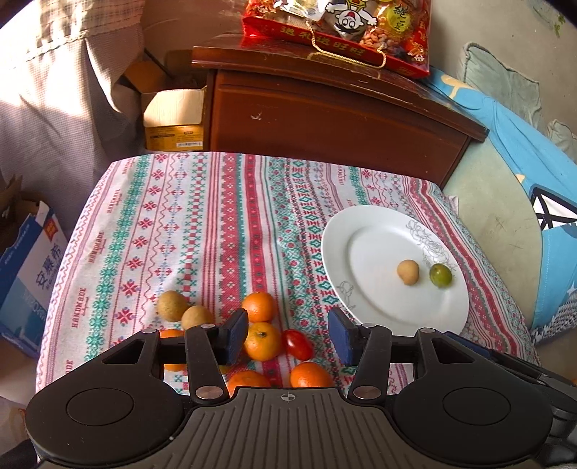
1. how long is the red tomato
Approx. 0.030 metres.
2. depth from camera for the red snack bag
Approx. 0.383 metres.
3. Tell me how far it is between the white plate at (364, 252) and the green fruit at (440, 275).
Approx. 0.101 metres.
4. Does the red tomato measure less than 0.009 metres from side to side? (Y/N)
N.
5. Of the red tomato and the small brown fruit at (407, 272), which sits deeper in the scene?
The small brown fruit.
